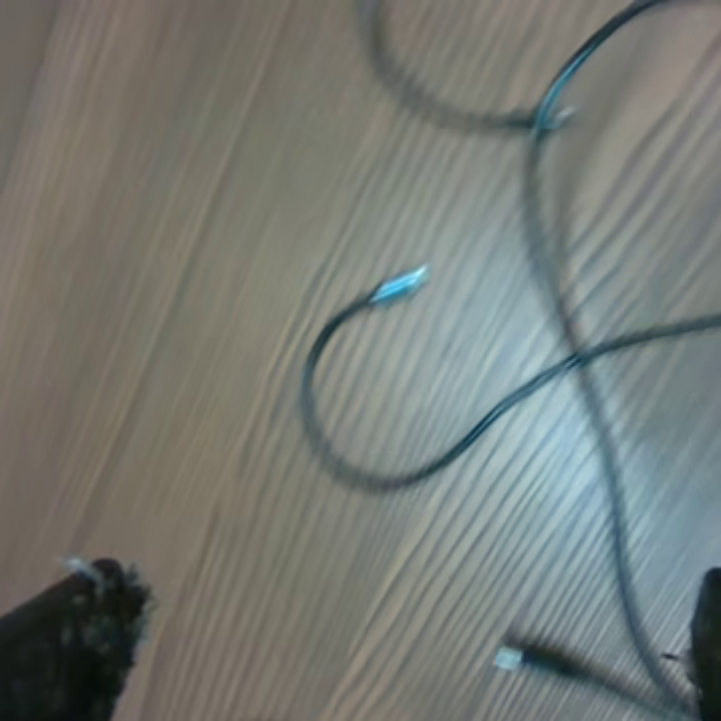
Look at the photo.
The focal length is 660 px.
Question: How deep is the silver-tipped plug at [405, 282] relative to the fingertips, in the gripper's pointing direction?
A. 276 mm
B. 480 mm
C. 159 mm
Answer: A.

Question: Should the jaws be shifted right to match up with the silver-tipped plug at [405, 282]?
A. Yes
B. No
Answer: B.

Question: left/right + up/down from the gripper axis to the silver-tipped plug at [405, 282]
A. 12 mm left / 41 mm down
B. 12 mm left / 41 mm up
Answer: A.

